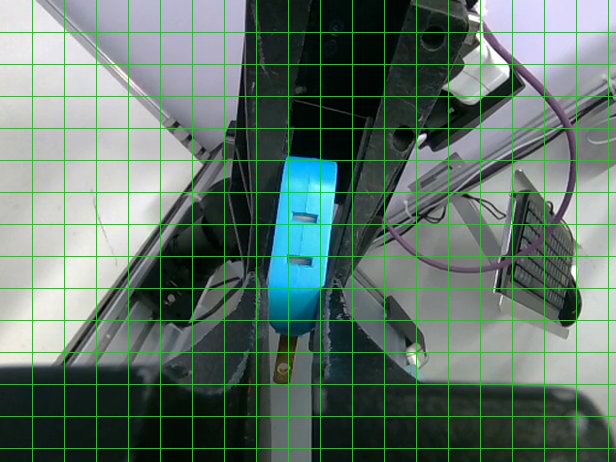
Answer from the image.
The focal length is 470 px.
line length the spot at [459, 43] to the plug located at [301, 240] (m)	0.080
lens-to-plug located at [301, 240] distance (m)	0.139
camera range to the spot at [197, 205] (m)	0.671
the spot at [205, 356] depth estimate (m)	0.085
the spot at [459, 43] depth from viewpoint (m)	0.148
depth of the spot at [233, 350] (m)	0.087
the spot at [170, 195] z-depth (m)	0.654
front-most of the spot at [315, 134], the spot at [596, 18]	spot at [315, 134]
